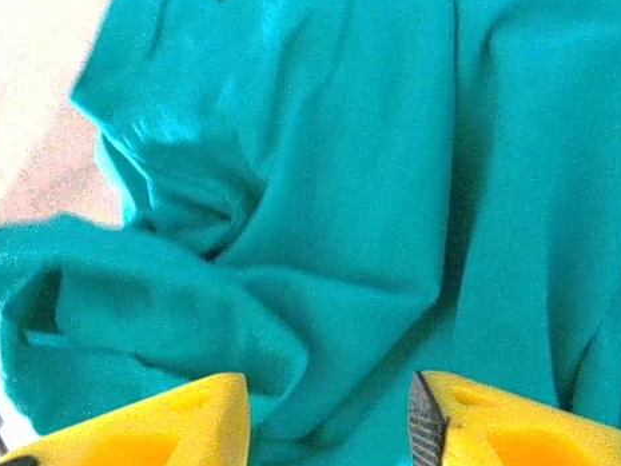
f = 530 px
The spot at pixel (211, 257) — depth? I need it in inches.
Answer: 6.9 inches
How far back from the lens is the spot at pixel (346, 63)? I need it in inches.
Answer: 5.3 inches
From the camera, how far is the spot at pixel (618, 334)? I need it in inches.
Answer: 4.8 inches
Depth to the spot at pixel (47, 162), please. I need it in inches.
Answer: 13.7 inches
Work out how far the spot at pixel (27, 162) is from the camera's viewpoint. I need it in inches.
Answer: 14.3 inches
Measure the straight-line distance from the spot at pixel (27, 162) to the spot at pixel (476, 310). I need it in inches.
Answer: 13.5 inches
